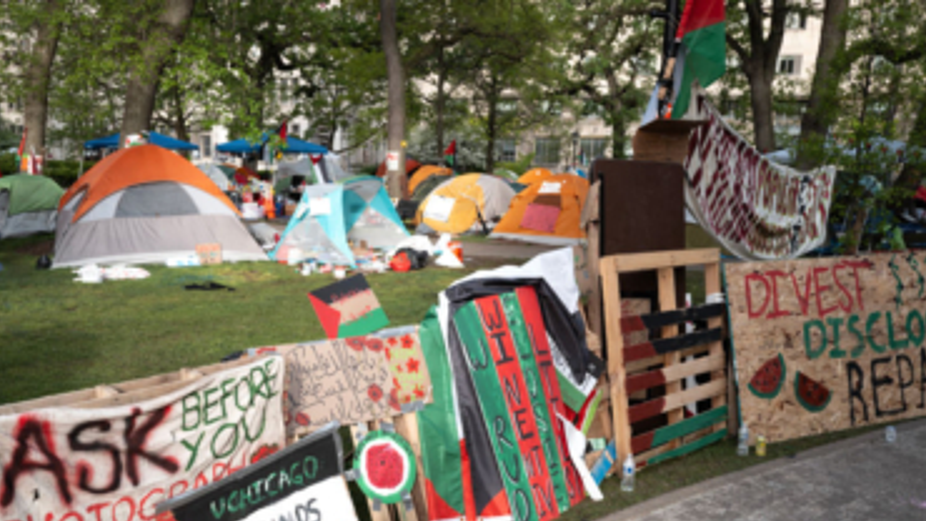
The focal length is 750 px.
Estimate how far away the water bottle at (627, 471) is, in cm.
490.8
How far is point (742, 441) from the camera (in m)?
5.51
